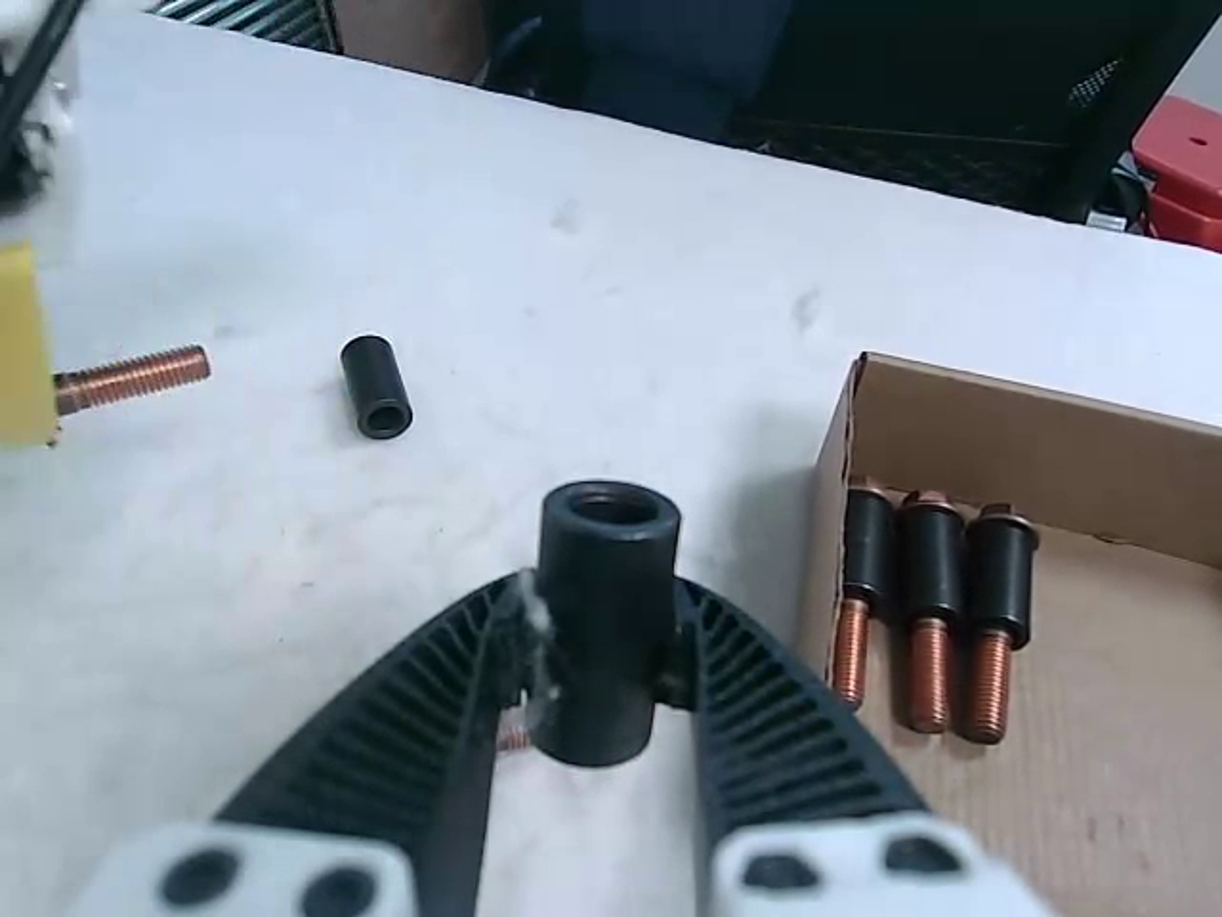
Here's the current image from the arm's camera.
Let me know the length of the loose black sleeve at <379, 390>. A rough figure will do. approximately 4 centimeters
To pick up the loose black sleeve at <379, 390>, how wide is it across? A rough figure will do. approximately 2 centimeters
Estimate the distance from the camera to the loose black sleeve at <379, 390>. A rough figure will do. approximately 27 centimeters
